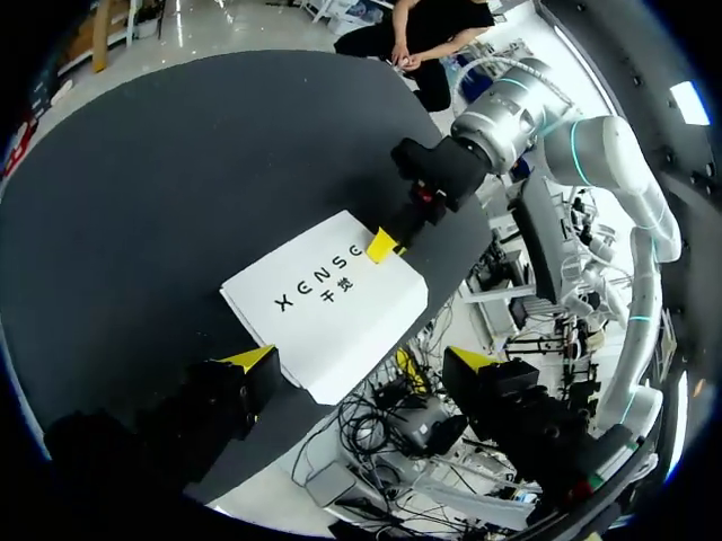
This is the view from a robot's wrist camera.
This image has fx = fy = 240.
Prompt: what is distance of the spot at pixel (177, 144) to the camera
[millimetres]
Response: 237 millimetres

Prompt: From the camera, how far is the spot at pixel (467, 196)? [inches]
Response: 9.4 inches

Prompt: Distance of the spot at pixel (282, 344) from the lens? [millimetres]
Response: 205 millimetres

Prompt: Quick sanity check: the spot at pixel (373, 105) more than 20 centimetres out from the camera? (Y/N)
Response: Y

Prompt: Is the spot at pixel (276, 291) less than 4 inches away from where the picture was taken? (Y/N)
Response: N

